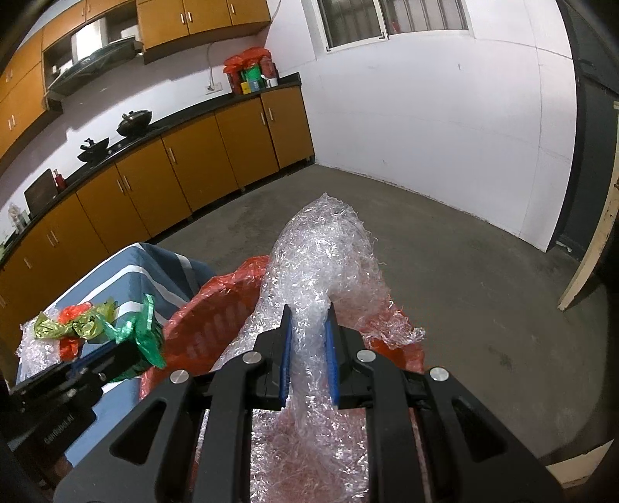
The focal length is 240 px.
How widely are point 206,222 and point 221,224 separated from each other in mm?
165

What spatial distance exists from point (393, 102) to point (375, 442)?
4.866ft

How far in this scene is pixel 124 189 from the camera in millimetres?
1256

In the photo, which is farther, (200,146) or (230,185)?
(230,185)

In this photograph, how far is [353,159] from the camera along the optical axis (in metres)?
1.678

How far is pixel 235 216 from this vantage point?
159.8cm

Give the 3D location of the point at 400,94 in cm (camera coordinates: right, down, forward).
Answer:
(51.2, -87.3, 104.6)

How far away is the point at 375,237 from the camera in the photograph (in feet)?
3.669

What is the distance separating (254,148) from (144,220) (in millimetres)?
1007

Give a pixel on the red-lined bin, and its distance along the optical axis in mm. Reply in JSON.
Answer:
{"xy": [209, 325], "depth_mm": 288}

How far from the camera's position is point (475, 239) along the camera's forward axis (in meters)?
0.941

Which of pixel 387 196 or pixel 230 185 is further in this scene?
pixel 230 185

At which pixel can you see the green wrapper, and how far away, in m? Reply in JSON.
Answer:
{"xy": [143, 333], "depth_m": 0.115}

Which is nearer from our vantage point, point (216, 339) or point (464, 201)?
point (216, 339)

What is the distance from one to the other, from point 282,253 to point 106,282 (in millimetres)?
485

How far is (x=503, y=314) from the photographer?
2.042 feet

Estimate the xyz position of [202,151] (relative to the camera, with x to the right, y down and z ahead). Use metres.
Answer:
(-0.769, -0.728, 1.493)

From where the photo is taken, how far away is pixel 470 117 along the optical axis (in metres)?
0.795

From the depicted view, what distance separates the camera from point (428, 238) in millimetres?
1026
